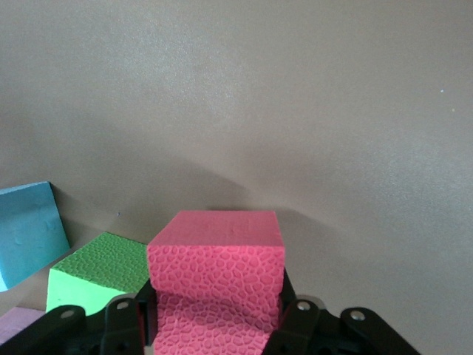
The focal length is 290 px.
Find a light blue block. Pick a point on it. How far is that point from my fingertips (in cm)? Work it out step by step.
Where the fingertips would meet: pixel (220, 289), depth ~ 16.4 cm
Light blue block: pixel (26, 228), depth ~ 20.0 cm
Ahead = object depth - fingertip depth = 20.0 - 16.4 = 3.6 cm
Right of the fingertips ~ -13.9 cm
Down from the fingertips ~ -2.8 cm
Straight-line distance = sqrt(ahead**2 + right**2 + down**2) = sqrt(3.6**2 + (-13.9)**2 + (-2.8)**2) = 14.6 cm
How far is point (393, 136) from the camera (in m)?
0.191
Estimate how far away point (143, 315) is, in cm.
12.0
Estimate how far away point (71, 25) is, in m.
0.197
